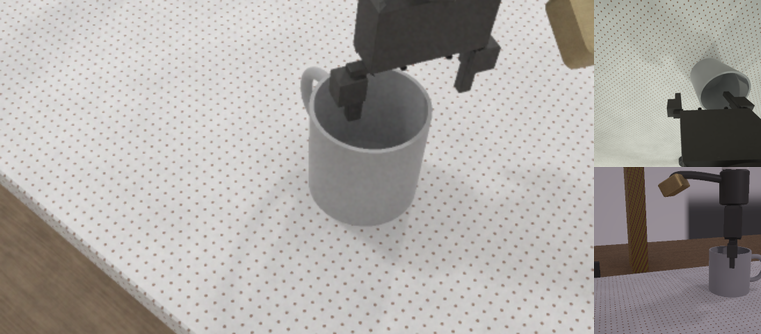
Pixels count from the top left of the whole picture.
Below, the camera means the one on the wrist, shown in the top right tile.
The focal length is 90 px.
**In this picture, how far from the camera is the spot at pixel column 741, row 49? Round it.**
Depth: 20 cm.

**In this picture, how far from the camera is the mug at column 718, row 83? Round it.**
Depth: 23 cm.

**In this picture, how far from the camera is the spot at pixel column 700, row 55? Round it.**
Depth: 20 cm.

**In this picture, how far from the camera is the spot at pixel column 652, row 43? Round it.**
Depth: 18 cm.

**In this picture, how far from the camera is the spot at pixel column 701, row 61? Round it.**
Depth: 20 cm.

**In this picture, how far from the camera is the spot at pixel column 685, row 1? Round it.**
Depth: 15 cm.

